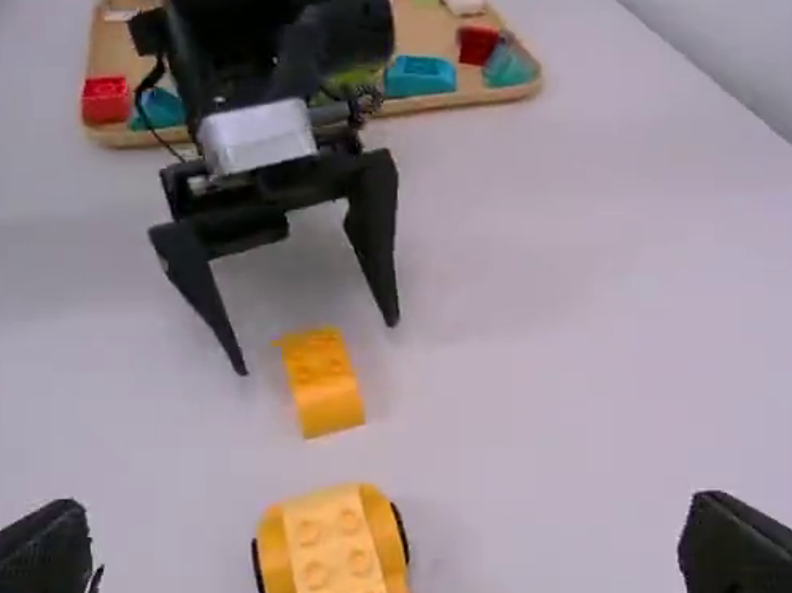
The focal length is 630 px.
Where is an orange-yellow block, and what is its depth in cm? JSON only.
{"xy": [325, 383], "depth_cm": 30.5}
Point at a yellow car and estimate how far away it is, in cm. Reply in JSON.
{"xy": [331, 546], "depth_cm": 23.3}
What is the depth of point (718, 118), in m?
0.512
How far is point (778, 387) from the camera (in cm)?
33.3
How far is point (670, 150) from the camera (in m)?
0.478
